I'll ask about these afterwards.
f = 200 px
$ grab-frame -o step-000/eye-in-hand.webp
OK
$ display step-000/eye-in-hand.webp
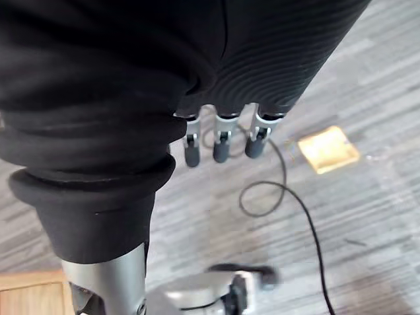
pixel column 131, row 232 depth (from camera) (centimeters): 7.1
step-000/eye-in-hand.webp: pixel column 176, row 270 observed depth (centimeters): 60.5
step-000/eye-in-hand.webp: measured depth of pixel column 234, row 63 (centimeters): 7.4
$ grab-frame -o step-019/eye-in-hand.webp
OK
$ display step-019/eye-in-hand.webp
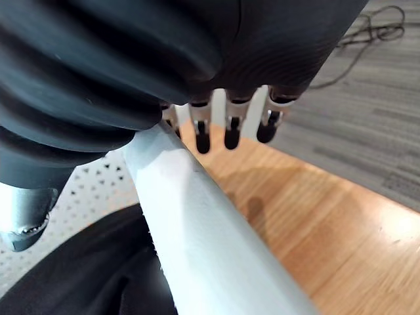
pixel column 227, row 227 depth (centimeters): 6.3
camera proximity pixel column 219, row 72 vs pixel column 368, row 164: pixel column 219, row 72
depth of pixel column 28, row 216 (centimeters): 11.3
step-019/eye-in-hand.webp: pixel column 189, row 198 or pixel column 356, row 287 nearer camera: pixel column 189, row 198
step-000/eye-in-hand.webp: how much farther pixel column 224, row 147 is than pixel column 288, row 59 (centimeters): 11.6
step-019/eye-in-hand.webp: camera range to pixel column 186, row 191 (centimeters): 7.2
